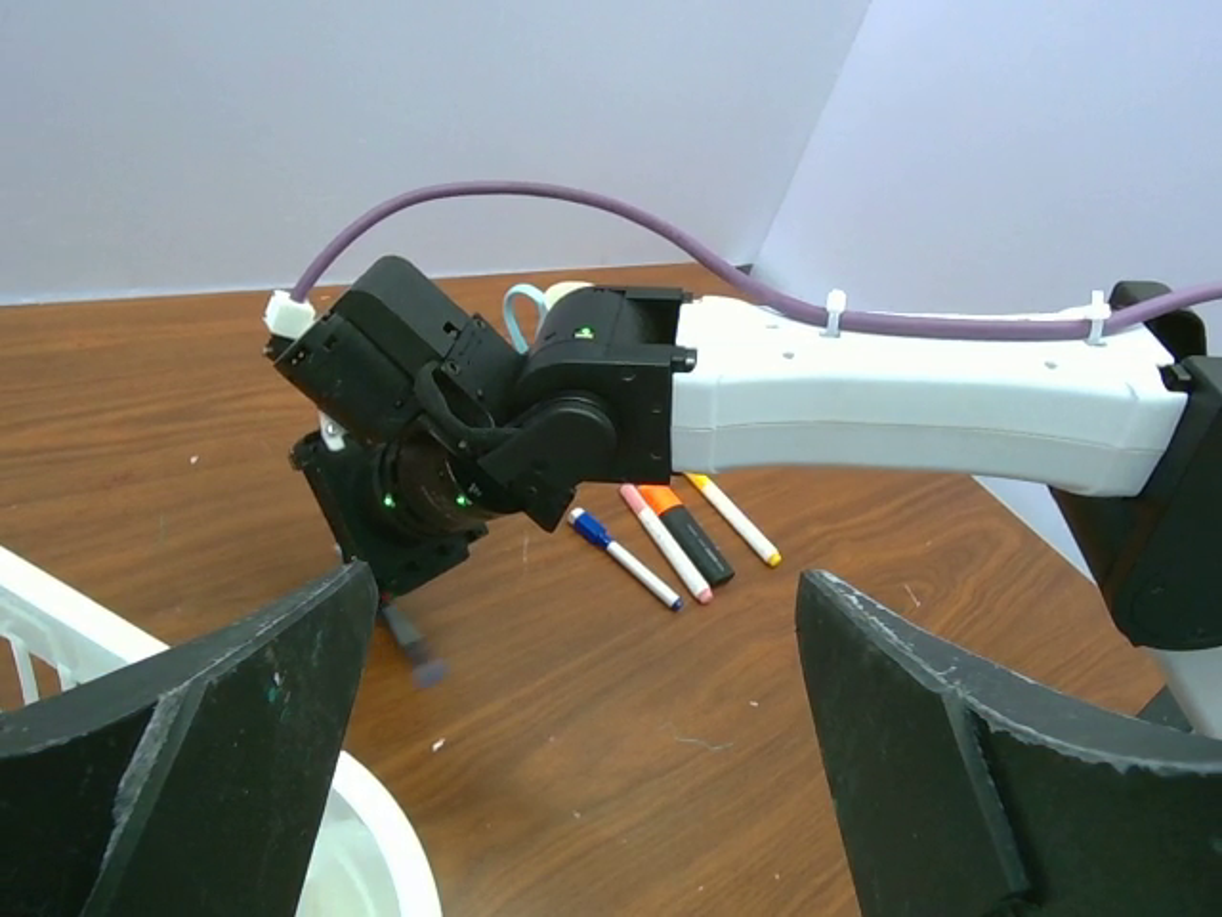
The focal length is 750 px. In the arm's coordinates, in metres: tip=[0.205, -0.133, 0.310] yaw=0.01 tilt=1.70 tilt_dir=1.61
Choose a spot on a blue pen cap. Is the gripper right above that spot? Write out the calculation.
Blue pen cap: pixel (587, 526)
Going straight down, the gripper lands: below the image
Error right in the image ≈ 0.065 m
Error up in the image ≈ 0.307 m
Image right, in the arm's axes = (cos(yaw), sin(yaw)) = (cos(0.01), sin(0.01)) = (1.000, 0.010)
Image up, in the arm's axes = (-sin(yaw), cos(yaw)) = (-0.010, 1.000)
Move = error right · image right + error up · image up = 0.065 · (1.000, 0.010) + 0.307 · (-0.010, 1.000) = (0.062, 0.308) m
Goal = tip + move = (0.205, -0.133) + (0.062, 0.308) = (0.267, 0.175) m
Distance to move = √(0.062² + 0.308²) = 0.314 m
Lined up (within 0.02 m)? 0.314 ≥ 0.02, so no
